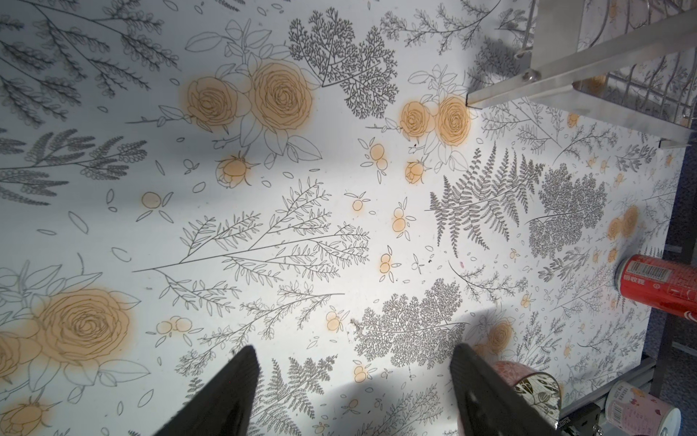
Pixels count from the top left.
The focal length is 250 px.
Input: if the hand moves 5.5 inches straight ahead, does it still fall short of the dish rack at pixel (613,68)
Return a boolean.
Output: False
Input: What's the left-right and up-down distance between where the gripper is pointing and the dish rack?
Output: Right: 5.9 inches, up: 3.8 inches.
